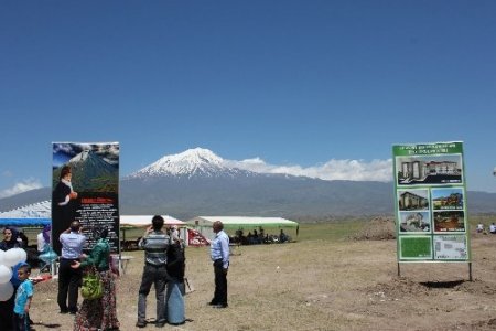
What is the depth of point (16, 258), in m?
8.45
